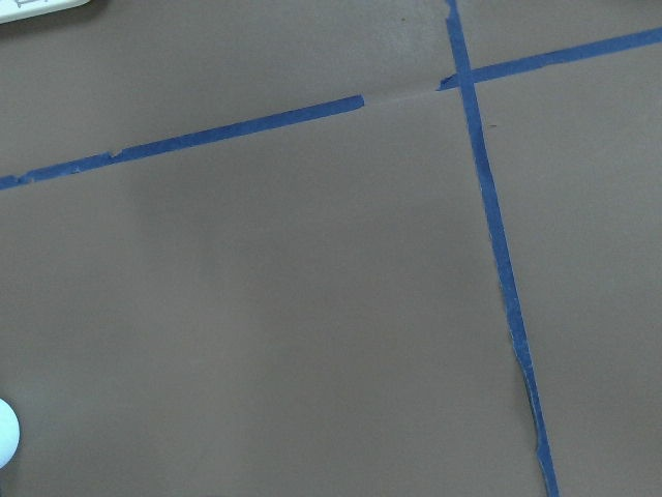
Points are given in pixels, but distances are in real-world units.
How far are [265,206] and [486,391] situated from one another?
199mm

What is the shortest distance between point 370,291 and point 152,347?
0.541 ft

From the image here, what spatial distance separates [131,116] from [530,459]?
373mm

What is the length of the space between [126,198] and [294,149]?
132 mm

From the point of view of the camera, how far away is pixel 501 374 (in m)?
0.320

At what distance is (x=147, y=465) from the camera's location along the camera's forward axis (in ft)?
1.133

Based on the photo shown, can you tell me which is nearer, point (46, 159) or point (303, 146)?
point (303, 146)

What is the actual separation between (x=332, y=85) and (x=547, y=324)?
0.730 ft

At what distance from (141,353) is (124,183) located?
12.7 centimetres

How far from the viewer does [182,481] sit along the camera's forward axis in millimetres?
342

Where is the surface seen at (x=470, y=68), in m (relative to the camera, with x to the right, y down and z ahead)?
(0.096, -0.124, 0.334)

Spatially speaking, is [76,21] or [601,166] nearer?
[601,166]

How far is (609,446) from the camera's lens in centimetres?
31.0

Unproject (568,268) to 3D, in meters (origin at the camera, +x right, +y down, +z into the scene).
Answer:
(0.157, 0.014, 0.319)

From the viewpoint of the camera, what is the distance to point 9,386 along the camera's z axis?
36.1cm

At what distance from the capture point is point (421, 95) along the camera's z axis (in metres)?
0.337

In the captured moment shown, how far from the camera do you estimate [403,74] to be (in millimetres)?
339

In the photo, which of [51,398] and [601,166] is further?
[51,398]

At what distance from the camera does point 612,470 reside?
309 mm

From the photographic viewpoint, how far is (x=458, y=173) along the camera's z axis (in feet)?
1.086

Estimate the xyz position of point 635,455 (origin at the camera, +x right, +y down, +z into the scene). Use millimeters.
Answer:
(196, 135, 308)
